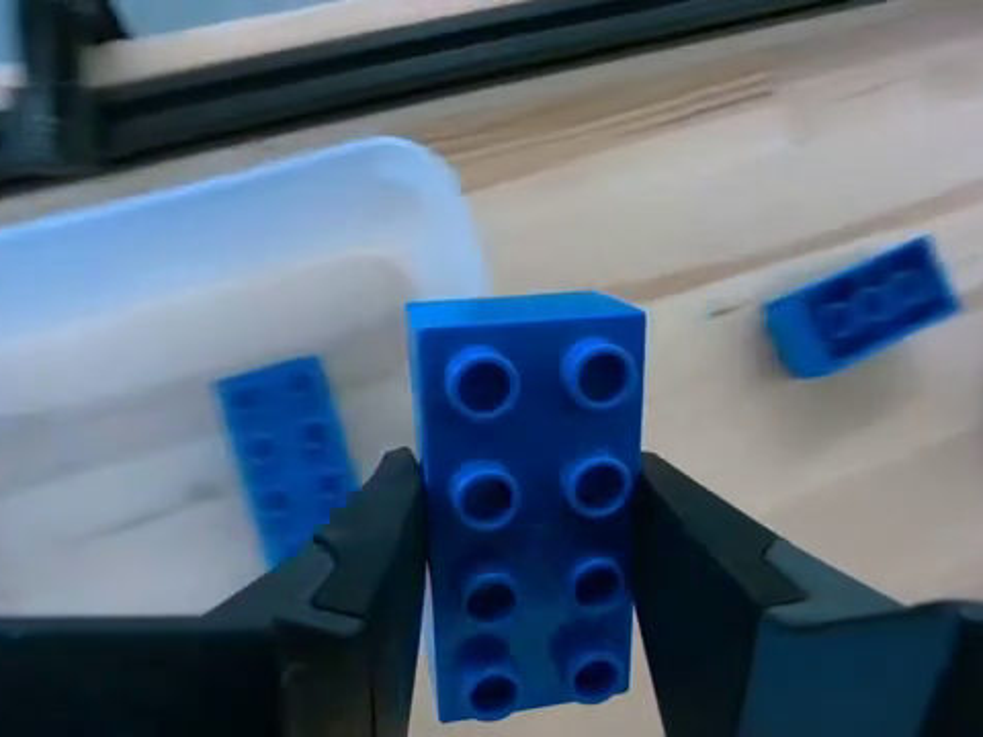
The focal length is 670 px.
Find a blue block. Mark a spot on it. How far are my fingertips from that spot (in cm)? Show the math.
Where the fingertips would meet: pixel (527, 490), depth ≈ 11.0 cm
Blue block: pixel (277, 400), depth ≈ 20.7 cm
Ahead = object depth − fingertip depth = 20.7 − 11.0 = 9.7 cm
Right of the fingertips ≈ -6.9 cm
Down from the fingertips ≈ -1.1 cm
Straight-line distance = √(ahead² + right² + down²) = √(9.7² + (-6.9)² + (-1.1)²) = 12.0 cm
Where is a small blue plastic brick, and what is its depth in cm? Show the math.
Location: (836, 320)
Edges: (777, 348), (943, 274)
Apparent size = √((943 − 777)² + (348 − 274)²) = 182 px
True size ≈ 6.8 cm
Distance from the camera = focal length × true size ÷ apparent size = 670 × 6.8 ÷ 182 = 25.0 cm
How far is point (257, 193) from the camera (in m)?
0.186
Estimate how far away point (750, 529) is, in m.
0.078
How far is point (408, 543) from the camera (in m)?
0.081
